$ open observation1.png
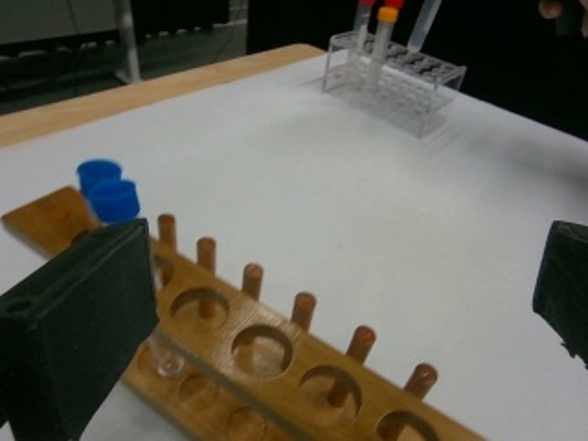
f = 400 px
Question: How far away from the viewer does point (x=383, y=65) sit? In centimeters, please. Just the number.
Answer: 51.2

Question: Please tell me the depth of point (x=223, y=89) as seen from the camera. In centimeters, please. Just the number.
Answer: 51.7

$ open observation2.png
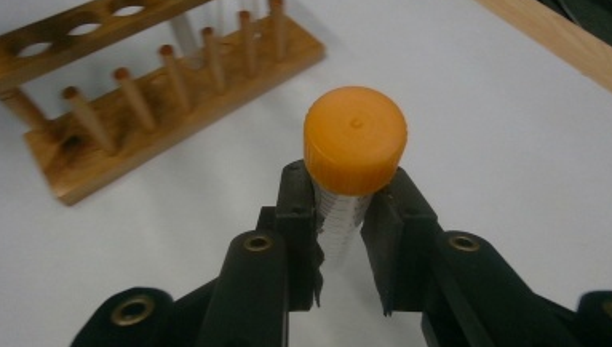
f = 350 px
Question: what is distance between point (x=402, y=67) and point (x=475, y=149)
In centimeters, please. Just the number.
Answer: 10.1

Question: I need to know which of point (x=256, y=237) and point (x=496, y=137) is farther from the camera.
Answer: point (x=496, y=137)

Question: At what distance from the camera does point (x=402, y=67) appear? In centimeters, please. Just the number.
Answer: 31.9

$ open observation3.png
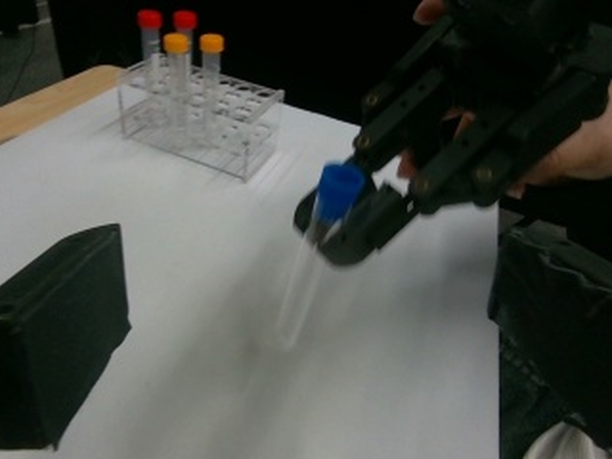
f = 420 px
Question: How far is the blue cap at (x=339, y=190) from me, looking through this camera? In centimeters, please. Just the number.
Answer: 15.7

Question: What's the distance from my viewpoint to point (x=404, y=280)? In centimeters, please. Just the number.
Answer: 36.2

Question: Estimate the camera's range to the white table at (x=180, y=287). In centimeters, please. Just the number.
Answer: 31.2

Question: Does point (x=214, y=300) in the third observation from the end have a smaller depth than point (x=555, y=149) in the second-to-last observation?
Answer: Yes.

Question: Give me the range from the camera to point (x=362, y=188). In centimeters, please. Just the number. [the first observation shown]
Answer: 38.7

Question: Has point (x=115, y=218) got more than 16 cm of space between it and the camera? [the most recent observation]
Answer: Yes.

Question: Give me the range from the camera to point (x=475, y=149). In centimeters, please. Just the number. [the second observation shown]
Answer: 27.4

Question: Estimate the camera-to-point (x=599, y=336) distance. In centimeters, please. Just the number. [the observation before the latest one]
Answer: 5.3

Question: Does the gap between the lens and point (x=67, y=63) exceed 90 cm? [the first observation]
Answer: Yes.

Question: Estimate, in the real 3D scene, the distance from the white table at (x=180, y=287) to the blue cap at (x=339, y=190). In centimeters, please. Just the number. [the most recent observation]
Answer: 19.8

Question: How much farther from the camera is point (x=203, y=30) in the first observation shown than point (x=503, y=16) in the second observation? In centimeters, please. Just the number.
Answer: 210.6

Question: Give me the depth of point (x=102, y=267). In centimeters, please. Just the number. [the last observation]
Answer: 7.9

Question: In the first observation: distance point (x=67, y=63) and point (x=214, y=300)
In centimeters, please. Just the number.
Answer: 216.3

